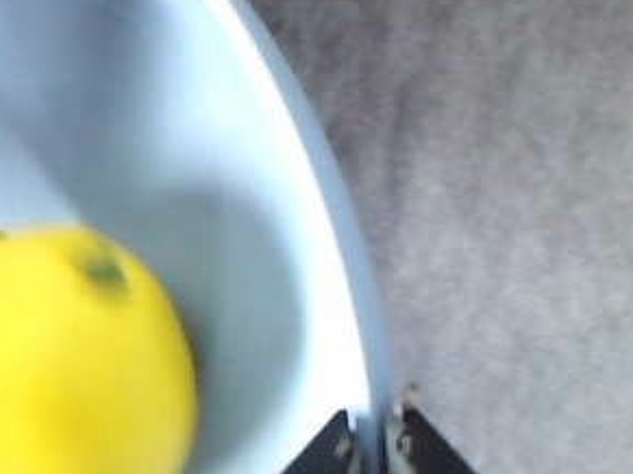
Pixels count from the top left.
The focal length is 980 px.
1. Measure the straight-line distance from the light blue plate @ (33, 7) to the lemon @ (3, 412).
7.8 centimetres
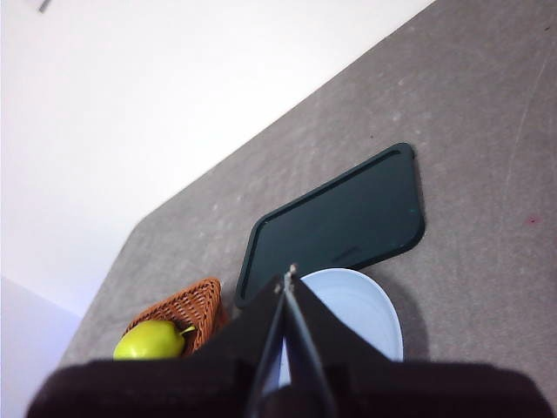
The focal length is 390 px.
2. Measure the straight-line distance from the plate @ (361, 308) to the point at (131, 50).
71.0 centimetres
